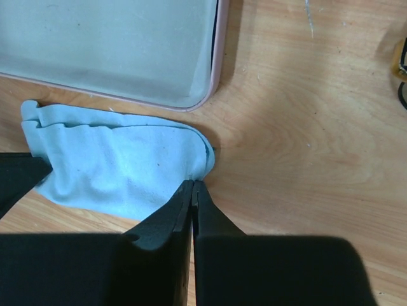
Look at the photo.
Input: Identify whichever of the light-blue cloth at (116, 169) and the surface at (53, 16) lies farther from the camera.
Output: light-blue cloth at (116, 169)
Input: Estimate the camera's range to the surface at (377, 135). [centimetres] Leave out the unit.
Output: 11.1
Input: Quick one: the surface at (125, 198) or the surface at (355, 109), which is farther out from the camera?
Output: surface at (125, 198)
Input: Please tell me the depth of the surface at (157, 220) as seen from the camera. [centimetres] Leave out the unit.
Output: 9.0
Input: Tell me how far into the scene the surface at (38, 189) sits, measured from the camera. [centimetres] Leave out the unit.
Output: 18.8
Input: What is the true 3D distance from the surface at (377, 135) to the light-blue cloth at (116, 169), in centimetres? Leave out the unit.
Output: 13.6
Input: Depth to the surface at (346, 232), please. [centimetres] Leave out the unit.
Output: 13.6
